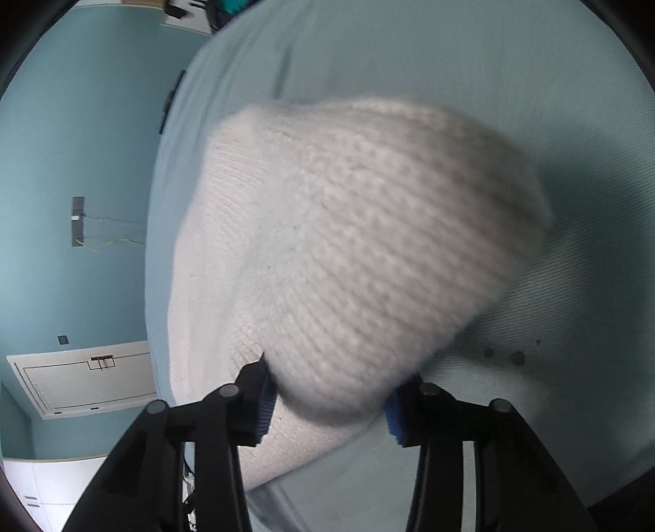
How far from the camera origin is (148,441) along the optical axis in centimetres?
5.0

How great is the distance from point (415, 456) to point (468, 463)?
0.03m

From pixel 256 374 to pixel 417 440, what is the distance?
68mm

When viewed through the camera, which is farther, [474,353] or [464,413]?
[474,353]

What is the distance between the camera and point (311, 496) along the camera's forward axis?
0.565ft

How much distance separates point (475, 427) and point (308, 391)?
0.07 m

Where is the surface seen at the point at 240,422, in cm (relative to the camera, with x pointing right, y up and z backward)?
(-3.1, -4.7, -7.0)

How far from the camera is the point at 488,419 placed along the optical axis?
0.06 m

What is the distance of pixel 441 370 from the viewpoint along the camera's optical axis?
0.368ft

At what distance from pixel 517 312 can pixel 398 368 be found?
61 millimetres

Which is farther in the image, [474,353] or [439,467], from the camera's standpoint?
[474,353]

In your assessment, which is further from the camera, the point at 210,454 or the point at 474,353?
the point at 474,353

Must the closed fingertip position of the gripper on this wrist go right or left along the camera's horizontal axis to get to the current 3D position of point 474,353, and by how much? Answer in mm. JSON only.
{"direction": "right", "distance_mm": 67}

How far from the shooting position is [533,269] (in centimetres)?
8.4

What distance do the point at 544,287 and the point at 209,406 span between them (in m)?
0.14

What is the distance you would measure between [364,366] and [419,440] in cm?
3.4

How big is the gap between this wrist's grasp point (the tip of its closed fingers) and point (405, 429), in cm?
6.8

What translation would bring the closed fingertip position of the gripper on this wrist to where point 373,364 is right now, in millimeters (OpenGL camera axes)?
(14, 6, 42)

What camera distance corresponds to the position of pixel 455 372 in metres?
0.11

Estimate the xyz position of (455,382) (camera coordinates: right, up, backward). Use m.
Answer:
(0.061, -0.051, -0.107)

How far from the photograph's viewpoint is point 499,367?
93 mm

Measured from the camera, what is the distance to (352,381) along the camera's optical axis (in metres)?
0.09

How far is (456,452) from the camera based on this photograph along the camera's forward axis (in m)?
0.05

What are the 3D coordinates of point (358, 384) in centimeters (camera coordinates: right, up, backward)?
(1.0, -4.0, -9.0)
